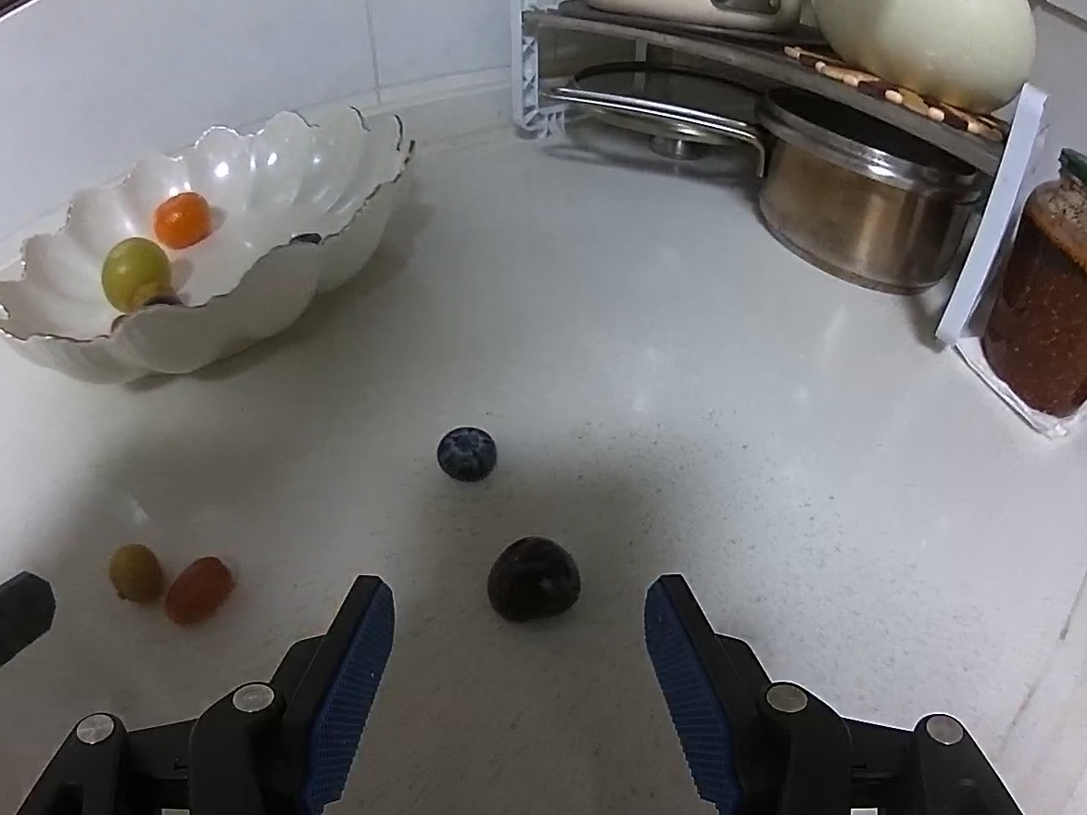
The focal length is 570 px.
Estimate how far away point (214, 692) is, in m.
0.162
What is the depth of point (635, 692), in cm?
16.4
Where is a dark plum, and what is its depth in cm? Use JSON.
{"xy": [535, 580], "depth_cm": 16.9}
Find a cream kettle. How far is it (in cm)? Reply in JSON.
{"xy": [919, 19], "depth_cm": 19.0}
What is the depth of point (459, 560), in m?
0.198
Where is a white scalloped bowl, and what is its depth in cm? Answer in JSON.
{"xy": [289, 297], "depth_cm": 24.4}
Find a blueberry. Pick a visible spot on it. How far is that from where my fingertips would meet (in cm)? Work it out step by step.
Where the fingertips would meet: pixel (523, 591), depth ≈ 12.9 cm
Blueberry: pixel (467, 455), depth ≈ 21.4 cm
Forward = object depth - fingertip depth = 21.4 - 12.9 = 8.5 cm
Right of the fingertips ≈ -2.0 cm
Down from the fingertips ≈ -2.8 cm
Distance = √(forward² + right² + down²) = √(8.5² + (-2.0)² + (-2.8)²) = 9.2 cm
